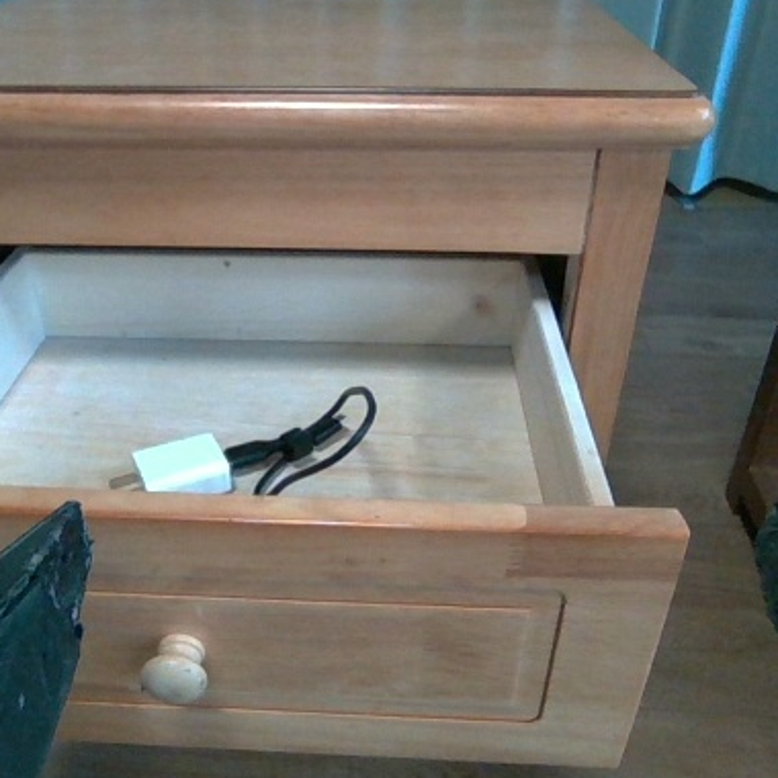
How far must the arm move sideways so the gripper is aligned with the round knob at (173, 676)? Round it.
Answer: left: 7 cm
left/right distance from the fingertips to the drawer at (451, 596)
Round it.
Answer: right: 3 cm
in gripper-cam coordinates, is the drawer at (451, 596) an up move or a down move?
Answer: down
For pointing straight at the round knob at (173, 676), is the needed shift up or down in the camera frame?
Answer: down
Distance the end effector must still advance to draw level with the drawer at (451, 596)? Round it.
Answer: about 14 cm
